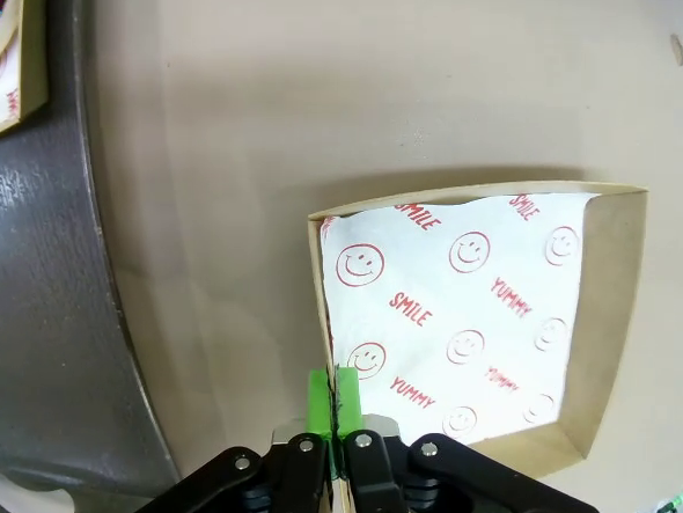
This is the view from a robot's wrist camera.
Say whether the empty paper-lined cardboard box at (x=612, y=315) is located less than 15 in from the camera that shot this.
Yes.
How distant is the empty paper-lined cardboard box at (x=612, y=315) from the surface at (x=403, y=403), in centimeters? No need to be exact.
I get 10 cm.
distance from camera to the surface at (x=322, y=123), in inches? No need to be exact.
Approximately 6 in.
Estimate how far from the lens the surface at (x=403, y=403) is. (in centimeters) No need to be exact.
About 18 cm from the camera.
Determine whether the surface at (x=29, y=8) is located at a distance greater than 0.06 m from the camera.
Yes.
